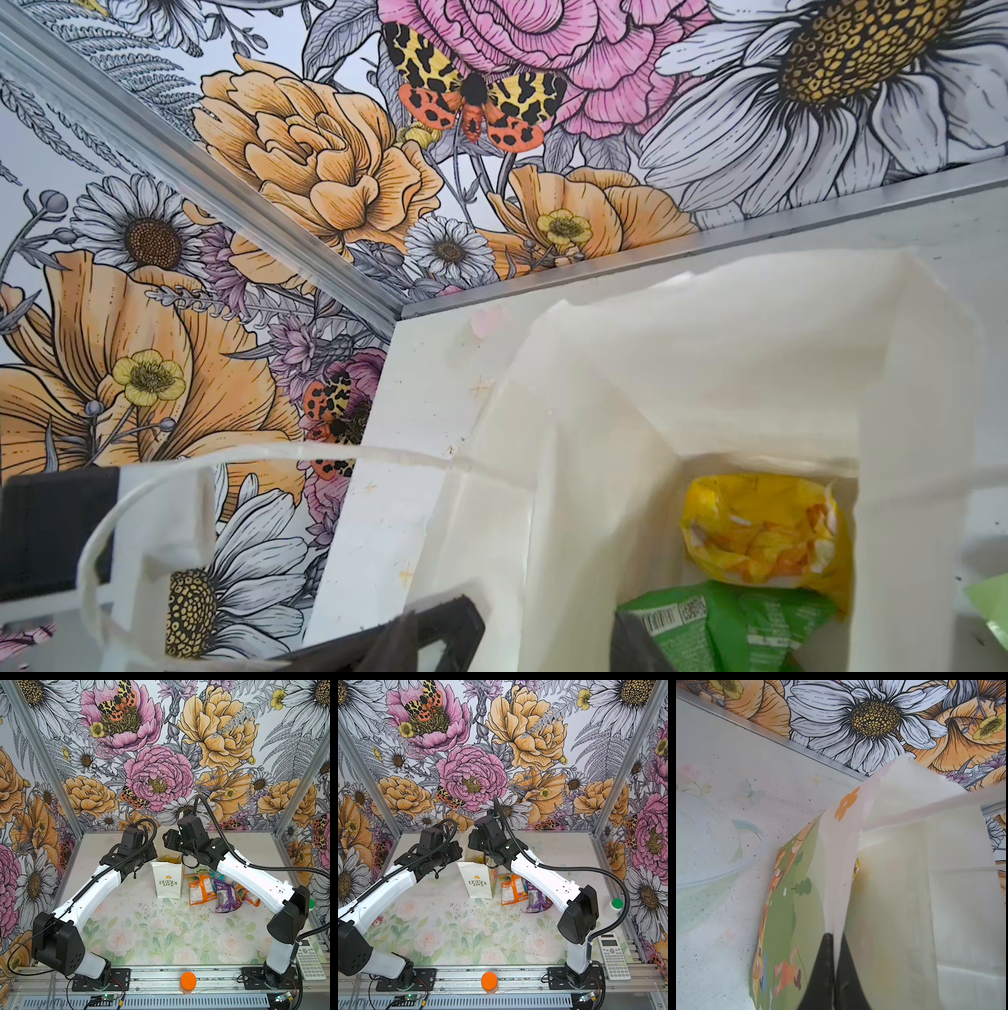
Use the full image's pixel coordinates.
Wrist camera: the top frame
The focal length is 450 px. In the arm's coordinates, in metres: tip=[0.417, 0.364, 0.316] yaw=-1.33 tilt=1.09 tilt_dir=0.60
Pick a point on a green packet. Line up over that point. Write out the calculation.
Green packet: pixel (744, 652)
Where the gripper would land: (725, 647)
Offset right in the picture ≈ 0.009 m
Offset up in the picture ≈ -0.003 m
Picture right, in the arm's axes = (cos(yaw), sin(yaw)) = (cos(-1.33), sin(-1.33)) = (0.238, -0.971)
Picture up, in the arm's axes = (-sin(yaw), cos(yaw)) = (0.971, 0.238)
Move = offset right * picture right + offset up * picture up = 0.009 * (0.238, -0.971) + (-0.003) * (0.971, 0.238) = (-0.001, -0.009) m
Goal = tip + move = (0.417, 0.364) + (-0.001, -0.009) = (0.416, 0.355) m
Length of the move = sqrt((-0.001)^2 + (-0.009)^2) = 0.009 m
Already lined up (within 0.02 m)? 0.009 < 0.02, so yes
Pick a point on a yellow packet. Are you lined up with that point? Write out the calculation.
Yellow packet: pixel (757, 528)
Where the gripper would land: (725, 647)
Offset right in the picture ≈ 0.032 m
Offset up in the picture ≈ 0.058 m
Picture right, in the arm's axes = (cos(yaw), sin(yaw)) = (cos(-1.33), sin(-1.33)) = (0.238, -0.971)
Picture up, in the arm's axes = (-sin(yaw), cos(yaw)) = (0.971, 0.238)
Move = offset right * picture right + offset up * picture up = 0.032 * (0.238, -0.971) + 0.058 * (0.971, 0.238) = (0.064, -0.017) m
Goal = tip + move = (0.417, 0.364) + (0.064, -0.017) = (0.481, 0.347) m
Length of the move = sqrt(0.064^2 + (-0.017)^2) = 0.066 m
Lined up (within 0.02 m)? 0.066 >= 0.02, so no
